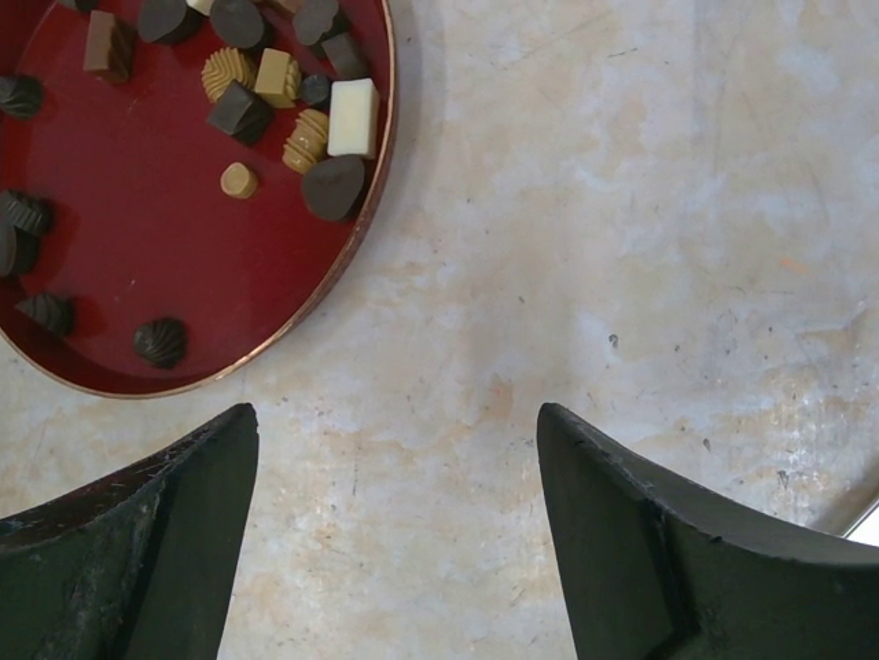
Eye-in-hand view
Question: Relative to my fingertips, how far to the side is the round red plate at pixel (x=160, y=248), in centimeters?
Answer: 14cm left or so.

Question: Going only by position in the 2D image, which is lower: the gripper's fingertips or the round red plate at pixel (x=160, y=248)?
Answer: In the 2D image, the gripper's fingertips appear lower than the round red plate at pixel (x=160, y=248).

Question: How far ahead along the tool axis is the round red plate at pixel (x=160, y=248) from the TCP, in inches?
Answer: Looks like 7in.

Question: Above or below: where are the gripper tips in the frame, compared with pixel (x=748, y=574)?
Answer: The gripper tips appear above pixel (x=748, y=574) in the frame.

